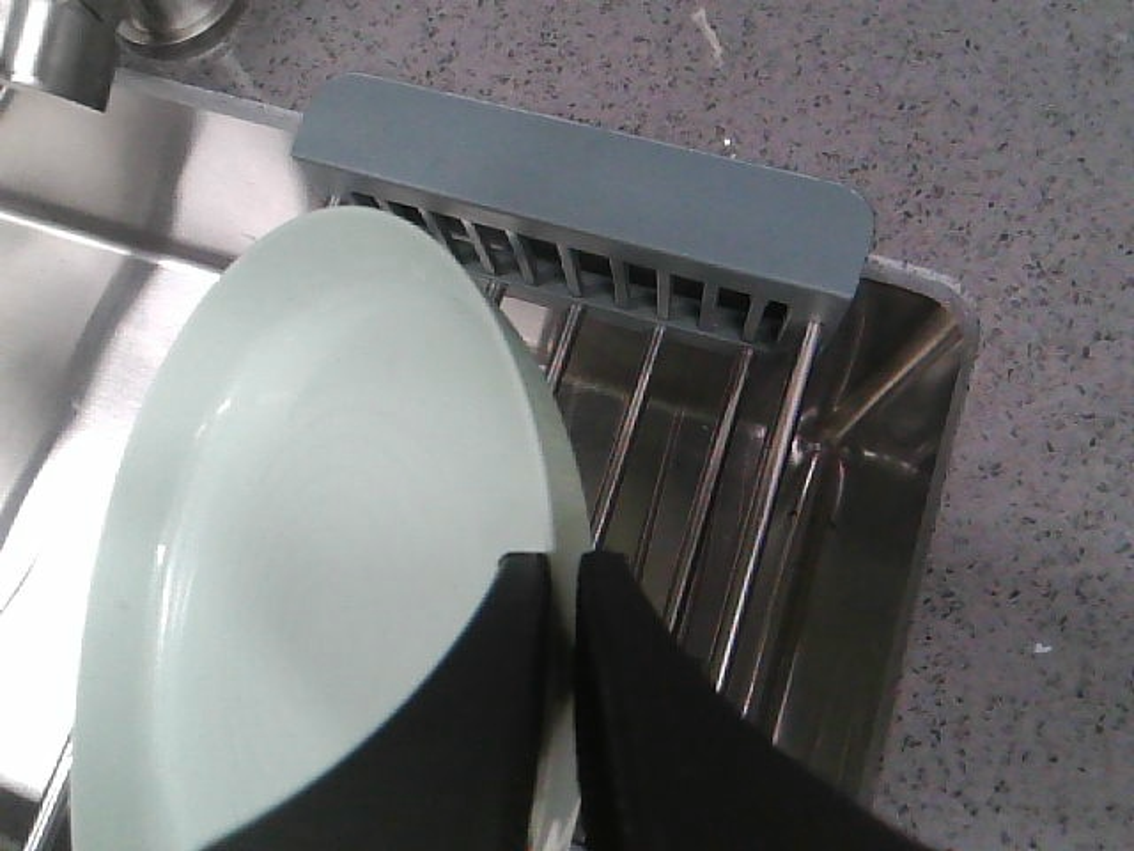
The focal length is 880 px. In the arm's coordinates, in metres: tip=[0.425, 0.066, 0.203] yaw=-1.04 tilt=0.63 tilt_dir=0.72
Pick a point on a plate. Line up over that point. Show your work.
Plate: at (348, 426)
Going straight down, the gripper lands at: (569, 609)
Offset right in the picture ≈ -0.053 m
Offset up in the picture ≈ 0.037 m
Picture right, in the arm's axes = (cos(yaw), sin(yaw)) = (cos(-1.04), sin(-1.04)) = (0.506, -0.862)
Picture up, in the arm's axes = (-sin(yaw), cos(yaw)) = (0.862, 0.506)
Move = offset right · picture right + offset up · picture up = -0.053 · (0.506, -0.862) + 0.037 · (0.862, 0.506) = (0.005, 0.064) m
Goal = tip + move = (0.425, 0.066) + (0.005, 0.064) = (0.430, 0.130) m
Length of the move = √(0.005² + 0.064²) = 0.064 m
Lined up already (within 0.02 m)? 0.064 ≥ 0.02, so no
